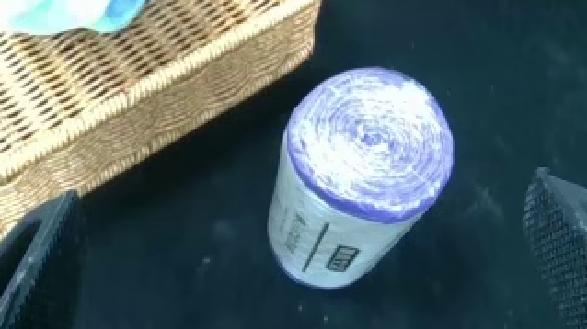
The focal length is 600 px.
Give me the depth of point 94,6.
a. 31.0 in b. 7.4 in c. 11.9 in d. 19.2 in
c
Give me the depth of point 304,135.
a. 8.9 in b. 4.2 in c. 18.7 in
a
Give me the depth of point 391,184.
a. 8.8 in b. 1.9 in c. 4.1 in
a
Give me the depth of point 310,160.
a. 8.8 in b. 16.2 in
a
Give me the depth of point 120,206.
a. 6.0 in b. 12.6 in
b
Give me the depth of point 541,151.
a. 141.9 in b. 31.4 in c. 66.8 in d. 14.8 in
d
